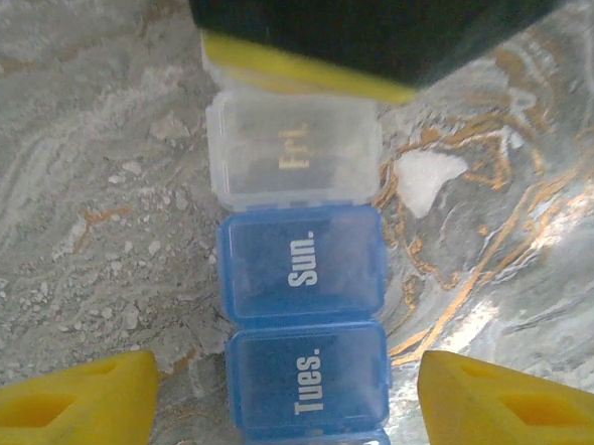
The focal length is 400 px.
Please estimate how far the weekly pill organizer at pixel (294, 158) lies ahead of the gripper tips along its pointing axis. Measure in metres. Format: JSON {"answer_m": 0.04}
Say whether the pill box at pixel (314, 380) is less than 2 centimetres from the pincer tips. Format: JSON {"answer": true}
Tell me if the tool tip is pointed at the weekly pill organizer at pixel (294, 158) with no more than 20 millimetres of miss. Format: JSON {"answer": false}
